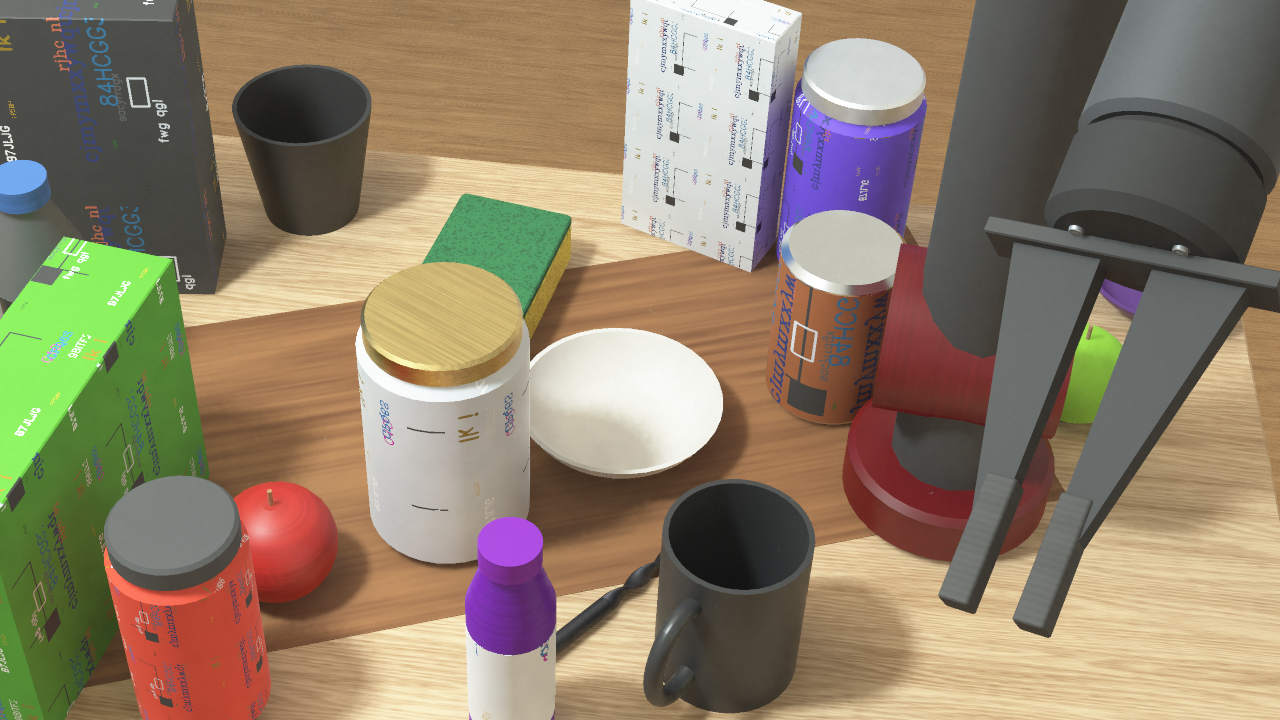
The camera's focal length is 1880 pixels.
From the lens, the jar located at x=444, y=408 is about 93.7 centimetres away.
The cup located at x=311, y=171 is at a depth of 117.6 centimetres.
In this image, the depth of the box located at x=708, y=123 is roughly 115.3 centimetres.
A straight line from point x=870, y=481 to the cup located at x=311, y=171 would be 40.5 centimetres long.
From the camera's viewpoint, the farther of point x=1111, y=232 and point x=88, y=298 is point x=88, y=298.
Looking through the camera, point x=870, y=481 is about 103.8 centimetres away.
